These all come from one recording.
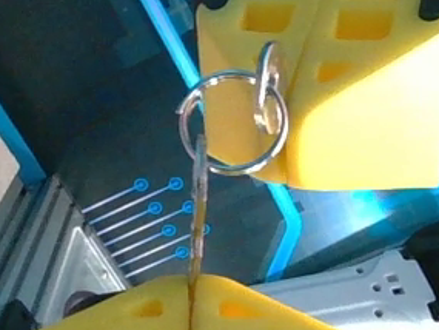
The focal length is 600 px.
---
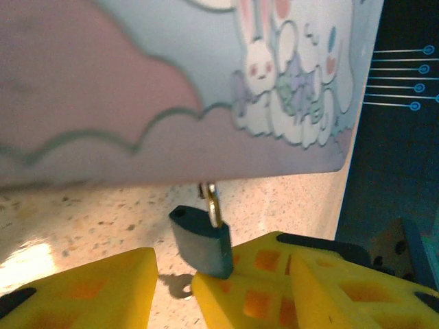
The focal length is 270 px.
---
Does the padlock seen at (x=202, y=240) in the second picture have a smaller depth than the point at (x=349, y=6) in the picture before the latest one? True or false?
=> True
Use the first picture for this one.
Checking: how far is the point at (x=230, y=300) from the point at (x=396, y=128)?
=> 46mm
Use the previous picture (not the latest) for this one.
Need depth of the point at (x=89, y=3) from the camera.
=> 639mm
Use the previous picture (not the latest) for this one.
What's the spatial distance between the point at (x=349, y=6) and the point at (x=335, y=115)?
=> 27mm
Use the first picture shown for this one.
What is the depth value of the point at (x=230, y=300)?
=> 84mm
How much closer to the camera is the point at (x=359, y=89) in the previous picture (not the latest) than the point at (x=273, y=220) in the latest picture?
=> 178mm
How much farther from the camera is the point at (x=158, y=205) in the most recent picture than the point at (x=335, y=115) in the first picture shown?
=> 40mm
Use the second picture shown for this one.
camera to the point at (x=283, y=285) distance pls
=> 103mm
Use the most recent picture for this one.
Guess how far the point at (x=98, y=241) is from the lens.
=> 117mm
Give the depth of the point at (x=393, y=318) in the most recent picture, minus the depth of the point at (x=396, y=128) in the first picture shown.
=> -52mm
